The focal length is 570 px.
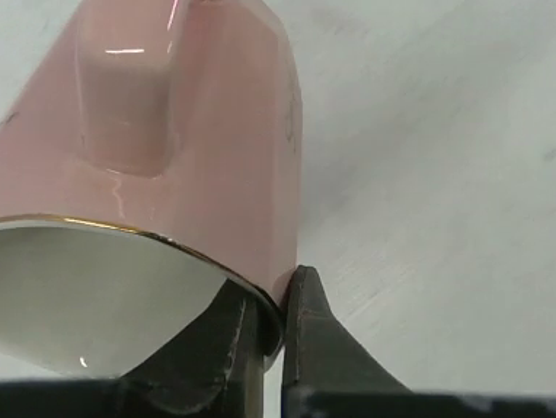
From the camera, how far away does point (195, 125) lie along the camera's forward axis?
0.121 metres

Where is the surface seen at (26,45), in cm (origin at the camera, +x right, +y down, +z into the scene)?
(-12.9, -8.4, 29.7)

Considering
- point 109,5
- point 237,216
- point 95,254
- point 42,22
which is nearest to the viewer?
point 109,5

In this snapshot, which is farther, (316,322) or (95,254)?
(95,254)

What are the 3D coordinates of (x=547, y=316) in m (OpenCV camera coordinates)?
(0.155, 0.062, 0.321)

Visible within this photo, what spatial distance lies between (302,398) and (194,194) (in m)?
0.081

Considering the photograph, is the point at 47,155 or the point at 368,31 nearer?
the point at 47,155

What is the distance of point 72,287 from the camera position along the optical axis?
0.522 feet

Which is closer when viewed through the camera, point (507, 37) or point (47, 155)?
point (47, 155)

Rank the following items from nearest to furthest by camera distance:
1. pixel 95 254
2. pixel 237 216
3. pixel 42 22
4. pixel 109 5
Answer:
pixel 109 5 → pixel 237 216 → pixel 95 254 → pixel 42 22

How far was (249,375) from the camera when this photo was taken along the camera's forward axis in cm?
7.9

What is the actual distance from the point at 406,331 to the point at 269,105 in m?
0.214

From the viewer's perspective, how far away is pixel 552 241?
31.7cm

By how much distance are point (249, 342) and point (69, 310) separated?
0.082 m

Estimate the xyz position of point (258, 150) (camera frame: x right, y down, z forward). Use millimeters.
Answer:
(-4, -13, 131)

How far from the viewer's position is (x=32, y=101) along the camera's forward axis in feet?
0.412

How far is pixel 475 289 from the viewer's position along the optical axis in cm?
31.8

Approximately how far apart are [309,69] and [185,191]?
0.207 meters

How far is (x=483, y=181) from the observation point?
1.024 ft

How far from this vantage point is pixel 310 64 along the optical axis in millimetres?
303

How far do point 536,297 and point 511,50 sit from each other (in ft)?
0.456

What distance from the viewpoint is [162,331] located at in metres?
0.157

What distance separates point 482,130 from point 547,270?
0.291ft
